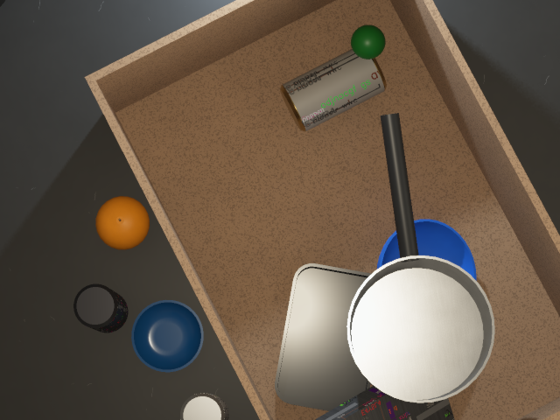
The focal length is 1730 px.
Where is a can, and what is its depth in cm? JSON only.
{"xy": [101, 308], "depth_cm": 205.8}
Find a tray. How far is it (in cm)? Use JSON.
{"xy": [319, 339], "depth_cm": 217.8}
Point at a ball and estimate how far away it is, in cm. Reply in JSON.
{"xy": [367, 42], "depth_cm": 212.1}
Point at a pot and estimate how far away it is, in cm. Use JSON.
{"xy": [417, 309], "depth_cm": 208.5}
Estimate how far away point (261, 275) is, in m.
2.192
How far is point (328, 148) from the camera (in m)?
2.209
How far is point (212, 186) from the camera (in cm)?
220.5
